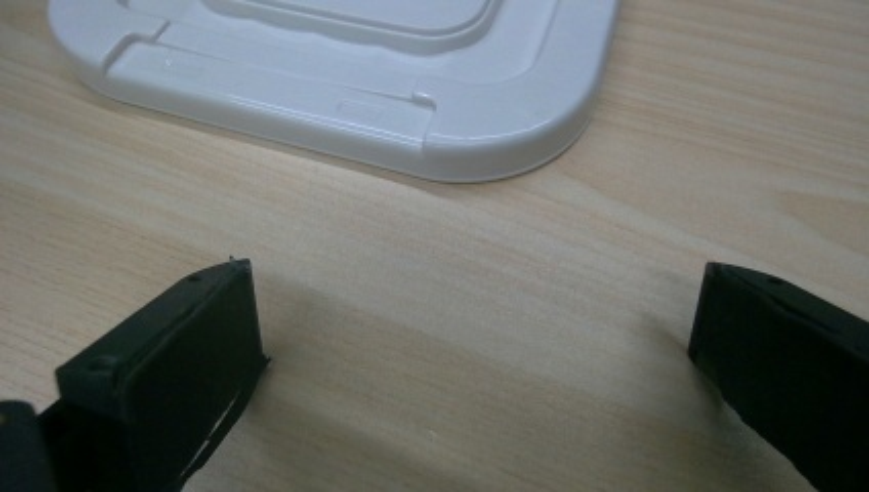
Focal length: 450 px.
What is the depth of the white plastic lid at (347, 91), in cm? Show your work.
Physical size ≈ 14.0 cm
Edges: (99, 91), (595, 91)
Size in the image = 595 − 99 = 496 px
Distance = focal length × physical size ÷ size in the image = 450 × 14.0 ÷ 496 = 12.7 cm
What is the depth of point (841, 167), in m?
0.119
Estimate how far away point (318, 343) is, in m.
0.098
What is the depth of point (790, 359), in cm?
6.5
